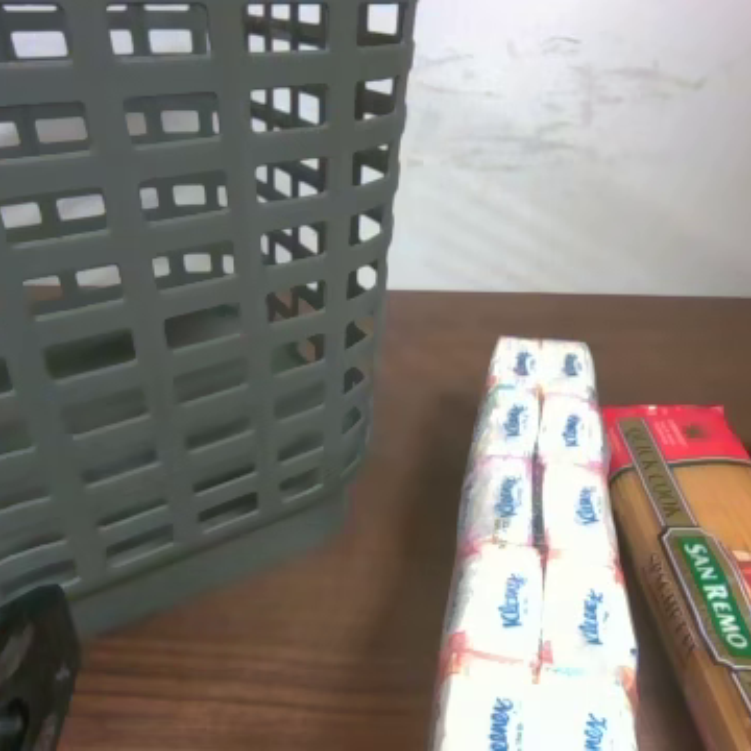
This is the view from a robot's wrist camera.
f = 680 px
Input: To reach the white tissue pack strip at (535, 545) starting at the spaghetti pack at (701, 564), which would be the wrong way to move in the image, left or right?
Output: right
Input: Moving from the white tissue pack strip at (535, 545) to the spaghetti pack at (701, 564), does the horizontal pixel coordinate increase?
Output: yes
